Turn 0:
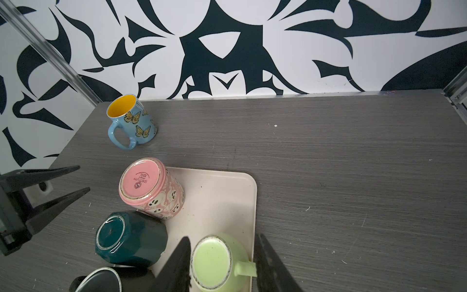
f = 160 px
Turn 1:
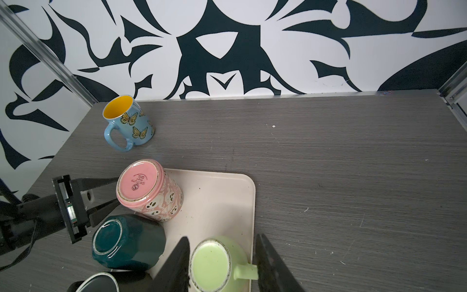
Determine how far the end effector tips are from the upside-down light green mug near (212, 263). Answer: 6.0 inches.
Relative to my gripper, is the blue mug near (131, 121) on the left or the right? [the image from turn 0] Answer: Left.
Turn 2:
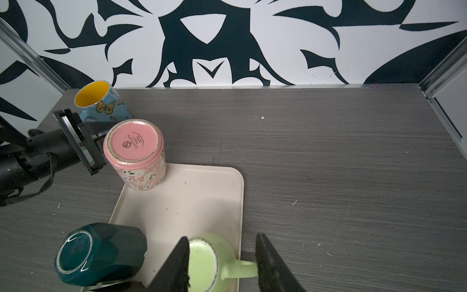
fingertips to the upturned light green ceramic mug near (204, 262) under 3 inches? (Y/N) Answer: N.
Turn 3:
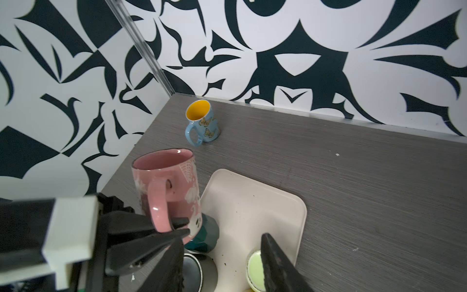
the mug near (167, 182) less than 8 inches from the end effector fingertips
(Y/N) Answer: Y.
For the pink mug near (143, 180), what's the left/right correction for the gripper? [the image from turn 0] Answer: Left 5.6 inches.
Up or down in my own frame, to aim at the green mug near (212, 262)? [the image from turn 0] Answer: Down.
